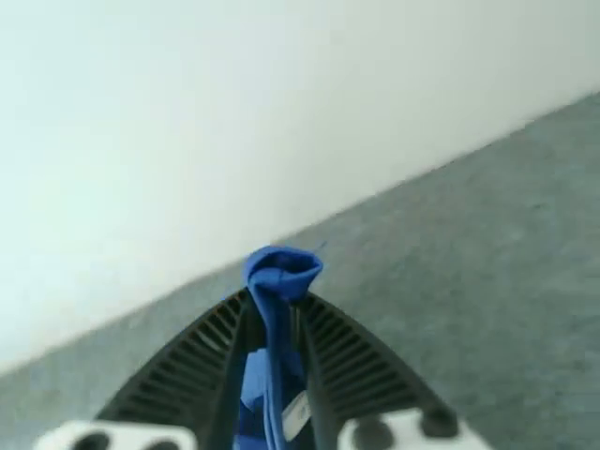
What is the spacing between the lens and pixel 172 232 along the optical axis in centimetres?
43.9

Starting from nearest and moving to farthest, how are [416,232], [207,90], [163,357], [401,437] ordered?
[401,437]
[163,357]
[207,90]
[416,232]

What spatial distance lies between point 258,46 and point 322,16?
0.184 feet

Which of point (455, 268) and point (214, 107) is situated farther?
point (455, 268)

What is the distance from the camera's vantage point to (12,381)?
47.8 cm

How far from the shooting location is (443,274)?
0.393m

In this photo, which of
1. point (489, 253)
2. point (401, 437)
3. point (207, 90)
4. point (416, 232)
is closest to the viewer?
point (401, 437)

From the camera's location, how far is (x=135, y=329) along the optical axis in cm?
46.8

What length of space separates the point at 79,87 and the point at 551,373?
416 mm

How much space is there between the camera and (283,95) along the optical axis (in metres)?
0.372

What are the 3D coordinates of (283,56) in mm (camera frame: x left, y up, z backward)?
(12, 140, -351)

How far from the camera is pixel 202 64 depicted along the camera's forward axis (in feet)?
1.103

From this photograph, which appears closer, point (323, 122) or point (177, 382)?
point (177, 382)

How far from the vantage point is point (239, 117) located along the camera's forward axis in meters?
0.374

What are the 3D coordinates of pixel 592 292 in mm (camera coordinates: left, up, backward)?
(-240, -54, -345)

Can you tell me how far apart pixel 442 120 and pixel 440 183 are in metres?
0.066

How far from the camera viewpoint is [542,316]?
0.346 m

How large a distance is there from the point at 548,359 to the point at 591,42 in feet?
1.091

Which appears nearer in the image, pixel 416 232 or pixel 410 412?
pixel 410 412

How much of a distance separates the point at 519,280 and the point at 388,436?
1.127 ft

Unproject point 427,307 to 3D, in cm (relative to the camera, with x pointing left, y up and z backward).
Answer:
(-11.5, -7.4, -38.0)

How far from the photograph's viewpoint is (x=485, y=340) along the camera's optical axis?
34.9 cm

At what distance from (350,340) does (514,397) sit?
0.279 metres
